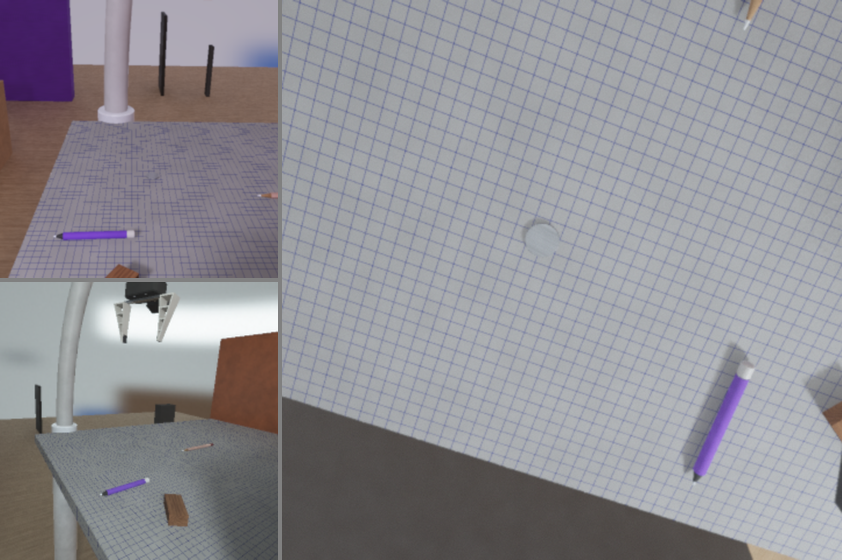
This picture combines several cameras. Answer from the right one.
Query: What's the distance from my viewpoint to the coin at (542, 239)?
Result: 40.4 cm
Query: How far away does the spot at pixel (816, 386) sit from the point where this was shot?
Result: 44.0 cm
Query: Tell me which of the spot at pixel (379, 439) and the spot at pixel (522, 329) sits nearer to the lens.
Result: the spot at pixel (522, 329)
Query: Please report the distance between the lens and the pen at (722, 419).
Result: 43.8 cm
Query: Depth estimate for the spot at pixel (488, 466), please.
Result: 98.9 cm
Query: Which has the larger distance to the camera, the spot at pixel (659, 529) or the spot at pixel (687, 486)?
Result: the spot at pixel (659, 529)
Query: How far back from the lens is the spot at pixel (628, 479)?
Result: 46.7 cm
